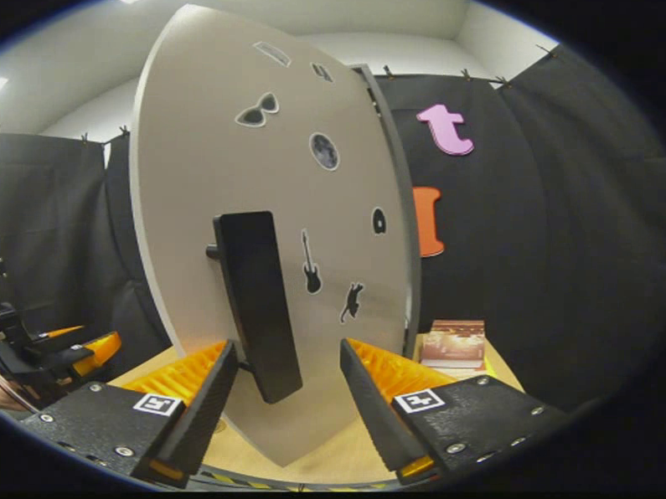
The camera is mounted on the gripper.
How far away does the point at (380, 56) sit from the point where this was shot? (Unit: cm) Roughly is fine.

145 centimetres

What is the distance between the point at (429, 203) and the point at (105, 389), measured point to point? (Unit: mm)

1071 millimetres

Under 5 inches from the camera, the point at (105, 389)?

yes

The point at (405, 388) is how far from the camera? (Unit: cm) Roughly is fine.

9 centimetres

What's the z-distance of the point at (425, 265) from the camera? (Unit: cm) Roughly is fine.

103 centimetres

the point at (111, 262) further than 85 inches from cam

no

